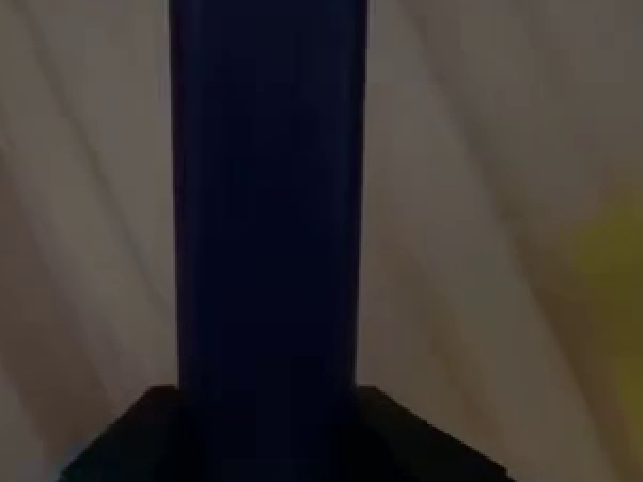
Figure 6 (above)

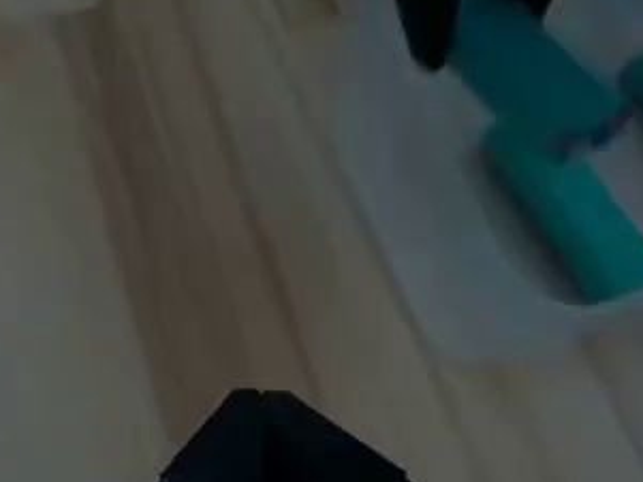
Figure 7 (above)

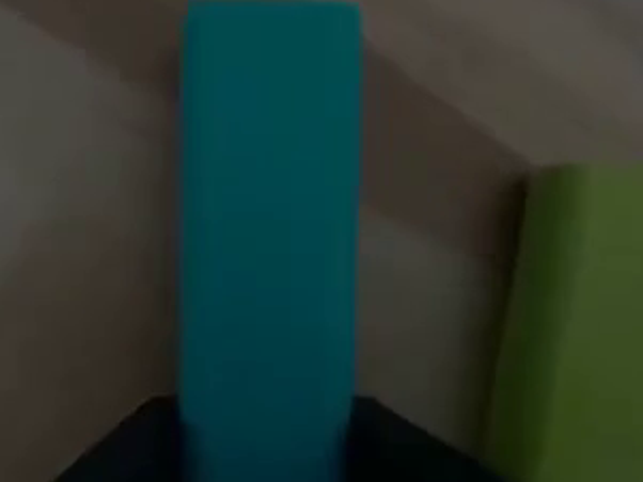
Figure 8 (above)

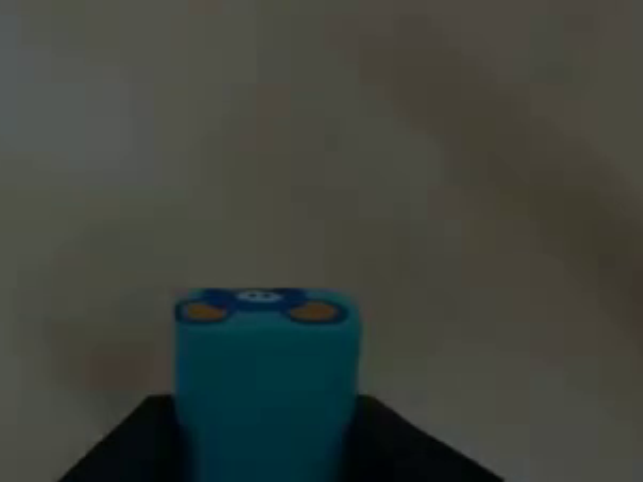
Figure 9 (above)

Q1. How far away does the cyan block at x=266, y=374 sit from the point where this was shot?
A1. I'd estimate 91 mm.

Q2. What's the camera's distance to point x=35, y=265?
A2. Close to 126 mm.

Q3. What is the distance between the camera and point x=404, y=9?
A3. Looks like 126 mm.

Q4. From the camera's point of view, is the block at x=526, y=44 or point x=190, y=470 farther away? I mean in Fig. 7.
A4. The block at x=526, y=44 is more distant.

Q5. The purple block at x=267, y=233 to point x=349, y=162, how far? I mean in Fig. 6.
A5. That's roughly 13 mm.

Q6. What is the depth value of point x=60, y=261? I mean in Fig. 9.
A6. 126 mm.

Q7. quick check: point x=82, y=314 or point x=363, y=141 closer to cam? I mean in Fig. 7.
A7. Point x=82, y=314 is closer.

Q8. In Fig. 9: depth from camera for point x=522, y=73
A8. Roughly 129 mm.

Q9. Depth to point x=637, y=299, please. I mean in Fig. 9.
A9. About 136 mm from the camera.

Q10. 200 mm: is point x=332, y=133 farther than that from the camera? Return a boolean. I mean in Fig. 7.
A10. True

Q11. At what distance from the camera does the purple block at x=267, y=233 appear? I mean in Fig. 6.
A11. The camera is 89 mm from the purple block at x=267, y=233.

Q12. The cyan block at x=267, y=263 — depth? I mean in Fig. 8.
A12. It's 87 mm away.

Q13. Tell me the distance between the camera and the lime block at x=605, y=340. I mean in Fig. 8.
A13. The depth is 93 mm.

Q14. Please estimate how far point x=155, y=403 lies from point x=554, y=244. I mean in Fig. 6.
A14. Around 131 mm.

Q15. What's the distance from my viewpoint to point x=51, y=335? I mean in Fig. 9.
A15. Close to 128 mm.

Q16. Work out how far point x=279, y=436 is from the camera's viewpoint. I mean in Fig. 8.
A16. Around 87 mm.

